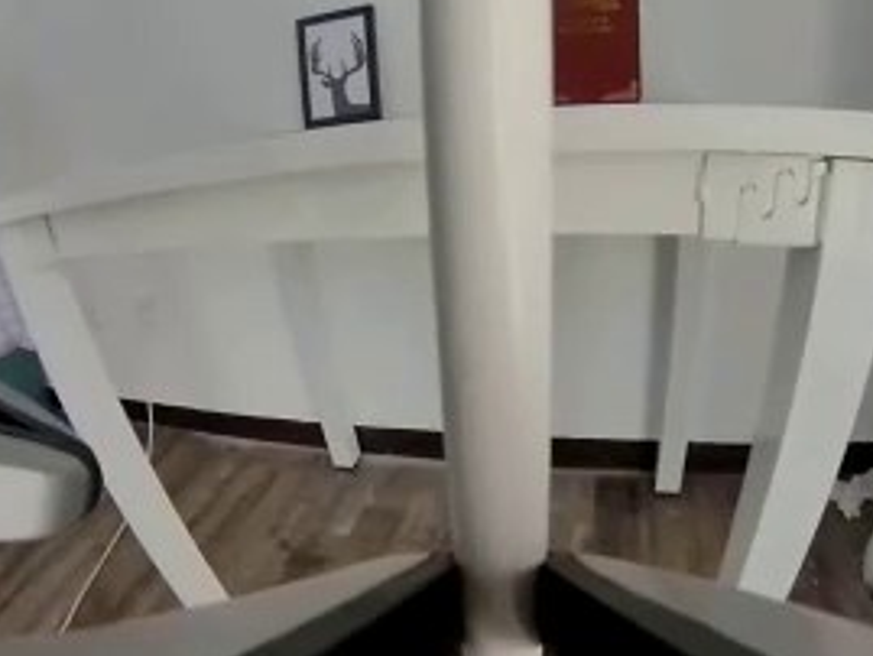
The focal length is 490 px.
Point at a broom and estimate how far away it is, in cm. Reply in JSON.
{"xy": [475, 154], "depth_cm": 7.9}
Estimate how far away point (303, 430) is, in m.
1.158
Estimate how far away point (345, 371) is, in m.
1.053
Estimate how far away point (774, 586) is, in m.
0.372
